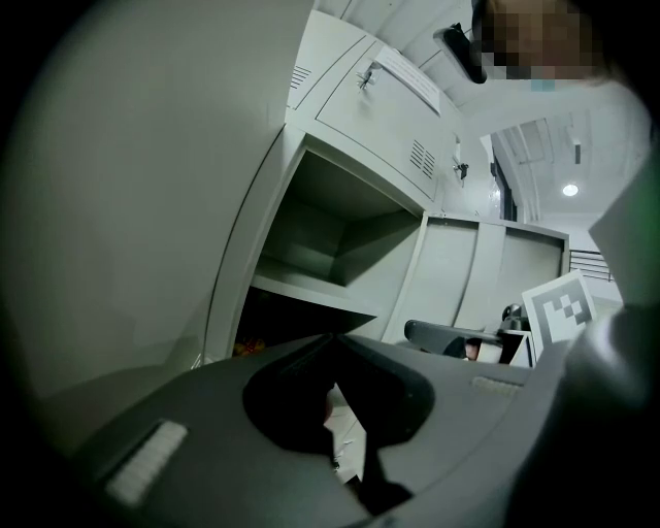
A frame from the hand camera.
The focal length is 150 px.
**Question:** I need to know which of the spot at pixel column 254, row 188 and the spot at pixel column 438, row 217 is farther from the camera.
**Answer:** Looking at the spot at pixel column 254, row 188 and the spot at pixel column 438, row 217, the one further back is the spot at pixel column 438, row 217.

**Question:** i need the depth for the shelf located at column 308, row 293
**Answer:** From the lens, the shelf located at column 308, row 293 is about 10.1 inches away.

